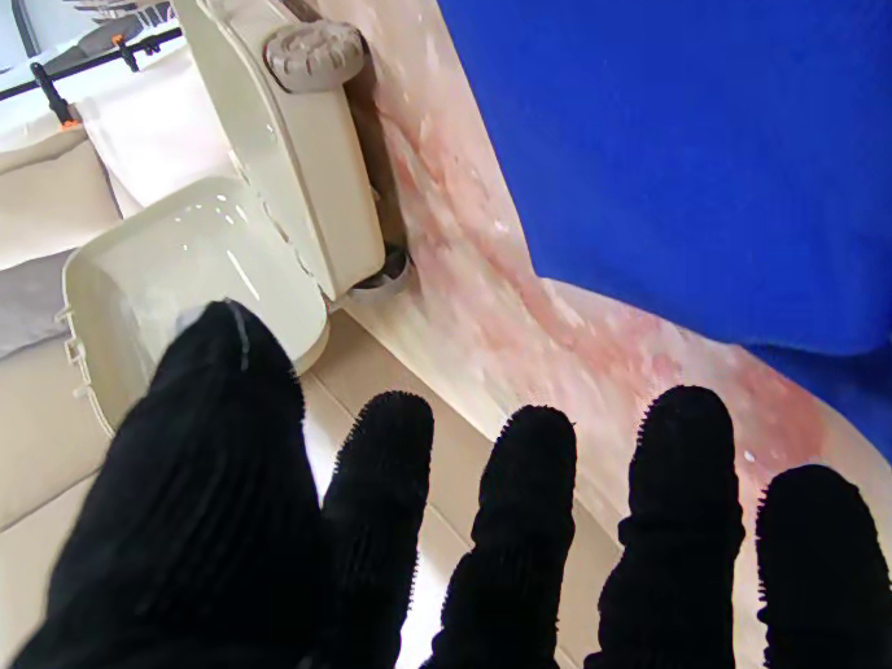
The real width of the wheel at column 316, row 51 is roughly 57 mm.
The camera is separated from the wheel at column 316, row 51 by 407 mm.
